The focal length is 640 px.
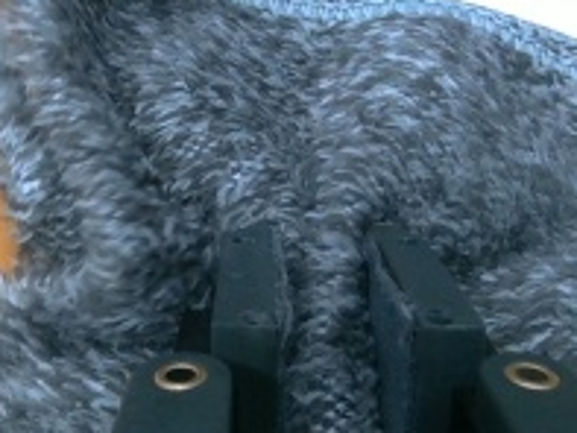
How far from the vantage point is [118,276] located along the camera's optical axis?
0.086 metres

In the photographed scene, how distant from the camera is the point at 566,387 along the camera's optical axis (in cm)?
6.9

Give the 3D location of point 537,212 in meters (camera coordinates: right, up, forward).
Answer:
(0.051, 0.001, 0.132)

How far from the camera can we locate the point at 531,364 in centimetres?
7.3

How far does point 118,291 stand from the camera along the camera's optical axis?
3.39 inches

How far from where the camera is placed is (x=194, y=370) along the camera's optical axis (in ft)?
0.231

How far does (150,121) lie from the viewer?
0.098 meters

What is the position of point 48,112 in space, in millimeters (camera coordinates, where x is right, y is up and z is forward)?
(-35, 15, 93)

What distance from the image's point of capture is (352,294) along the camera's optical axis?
0.090 meters

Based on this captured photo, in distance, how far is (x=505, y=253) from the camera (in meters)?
0.123

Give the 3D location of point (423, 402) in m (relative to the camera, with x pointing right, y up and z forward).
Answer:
(0.015, -0.022, 0.074)

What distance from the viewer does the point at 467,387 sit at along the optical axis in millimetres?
74
